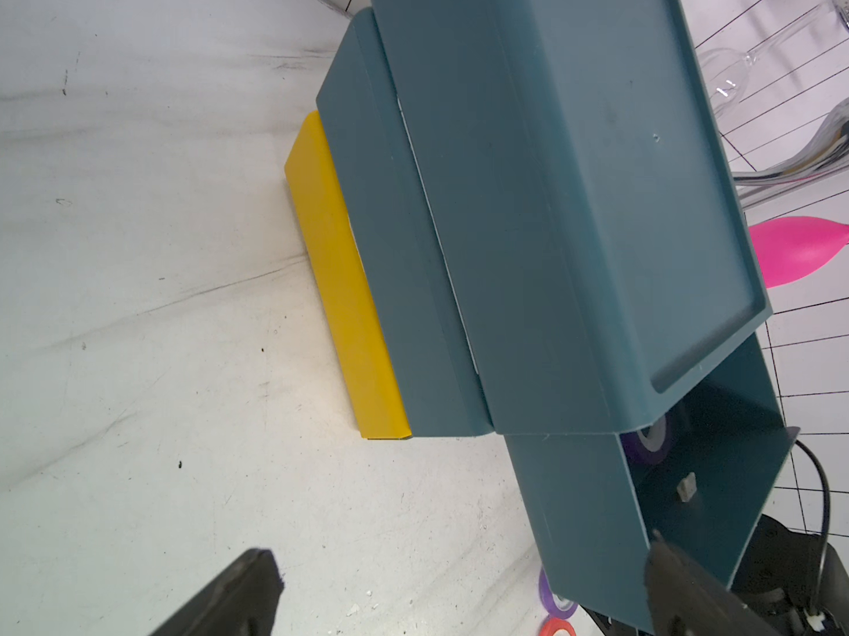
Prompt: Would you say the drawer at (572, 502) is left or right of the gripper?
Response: right

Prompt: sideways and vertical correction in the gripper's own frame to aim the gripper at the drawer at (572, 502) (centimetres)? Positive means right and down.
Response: [5.2, 4.1]

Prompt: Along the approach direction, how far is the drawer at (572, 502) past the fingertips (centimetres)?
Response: 5.3

